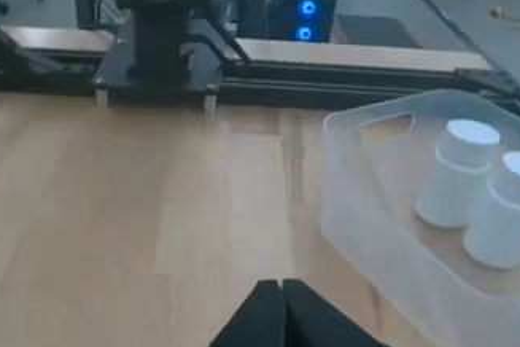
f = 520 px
Tell me how wide the bottle near (466, 140) is.
[A] 3cm [B] 7cm
Answer:
[A]
What's the camera's distance to the bottle near (466, 140)?
[A] 66cm [B] 128cm [C] 34cm [D] 18cm
Answer:
[C]
how long is the bottle near (466, 140) actually, not in the image
[A] 8cm [B] 2cm [C] 4cm [D] 16cm
Answer:
[A]
